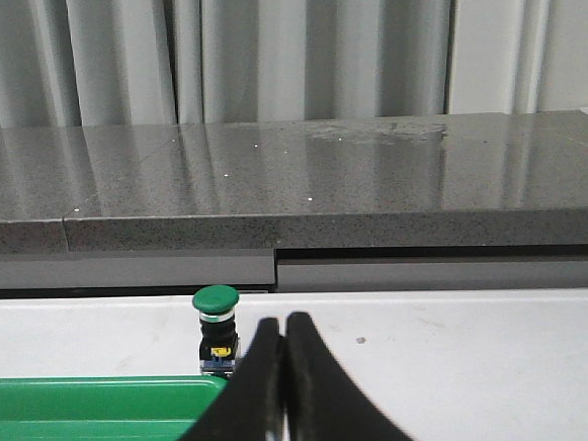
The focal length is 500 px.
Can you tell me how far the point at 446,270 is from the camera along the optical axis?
0.560 metres

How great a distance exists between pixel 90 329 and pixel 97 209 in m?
0.134

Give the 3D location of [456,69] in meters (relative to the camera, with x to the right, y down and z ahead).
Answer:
(0.348, -0.323, 1.081)

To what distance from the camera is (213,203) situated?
1.873 feet

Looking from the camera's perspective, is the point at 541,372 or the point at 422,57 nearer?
the point at 541,372

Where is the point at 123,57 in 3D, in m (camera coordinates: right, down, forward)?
(-0.373, -0.359, 1.088)

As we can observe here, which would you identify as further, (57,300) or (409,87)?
(409,87)

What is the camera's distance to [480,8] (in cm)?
103.1

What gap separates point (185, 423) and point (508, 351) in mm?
290

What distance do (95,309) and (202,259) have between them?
0.128 meters

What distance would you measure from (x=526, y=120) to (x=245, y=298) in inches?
29.12

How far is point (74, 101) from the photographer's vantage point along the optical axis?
1.135 m

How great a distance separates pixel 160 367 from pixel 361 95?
0.830 meters

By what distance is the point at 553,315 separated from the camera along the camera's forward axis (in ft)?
1.692

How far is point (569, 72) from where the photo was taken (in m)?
1.076

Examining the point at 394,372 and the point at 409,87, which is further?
the point at 409,87

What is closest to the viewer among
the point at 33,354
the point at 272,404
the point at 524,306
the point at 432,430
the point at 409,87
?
the point at 272,404

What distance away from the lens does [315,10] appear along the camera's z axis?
3.429 ft

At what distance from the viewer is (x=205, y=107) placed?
1110 millimetres

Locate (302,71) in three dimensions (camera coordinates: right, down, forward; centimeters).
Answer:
(1.7, -32.3, 108.0)

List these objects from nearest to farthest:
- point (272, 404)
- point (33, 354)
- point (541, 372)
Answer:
point (272, 404) < point (541, 372) < point (33, 354)

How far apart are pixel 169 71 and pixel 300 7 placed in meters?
0.314

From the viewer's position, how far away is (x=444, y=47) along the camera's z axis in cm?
107.1
